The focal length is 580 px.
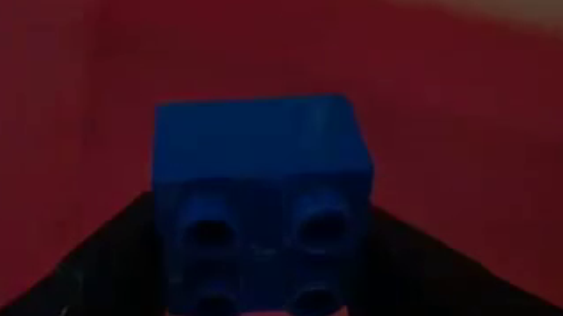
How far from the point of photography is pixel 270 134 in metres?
0.090

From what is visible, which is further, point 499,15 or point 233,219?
point 499,15

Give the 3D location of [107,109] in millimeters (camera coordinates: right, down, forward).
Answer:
(-67, -19, 216)

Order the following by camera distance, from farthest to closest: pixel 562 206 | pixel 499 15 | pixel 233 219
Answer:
1. pixel 562 206
2. pixel 499 15
3. pixel 233 219

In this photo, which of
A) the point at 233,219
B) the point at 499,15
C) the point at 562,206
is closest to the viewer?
the point at 233,219

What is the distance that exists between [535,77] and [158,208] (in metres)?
0.167

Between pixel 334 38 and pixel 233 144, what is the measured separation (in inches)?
5.03

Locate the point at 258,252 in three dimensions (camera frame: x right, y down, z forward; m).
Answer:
(-0.004, 0.014, 0.090)

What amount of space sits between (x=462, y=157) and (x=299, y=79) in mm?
65

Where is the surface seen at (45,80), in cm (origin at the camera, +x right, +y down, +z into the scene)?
(-9.2, -3.0, 21.3)

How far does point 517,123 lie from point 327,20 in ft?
0.249

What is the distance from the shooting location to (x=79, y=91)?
21.4 centimetres

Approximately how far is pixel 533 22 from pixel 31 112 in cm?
18.5

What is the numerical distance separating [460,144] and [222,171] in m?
0.152

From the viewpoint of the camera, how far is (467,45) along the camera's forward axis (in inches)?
8.11

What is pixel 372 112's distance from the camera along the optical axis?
215mm

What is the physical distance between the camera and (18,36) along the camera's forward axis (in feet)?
0.680

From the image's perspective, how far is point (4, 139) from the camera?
0.222 metres

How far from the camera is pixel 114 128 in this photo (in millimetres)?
219

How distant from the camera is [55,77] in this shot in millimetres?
213

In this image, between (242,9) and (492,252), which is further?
(492,252)

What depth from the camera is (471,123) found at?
0.215 m
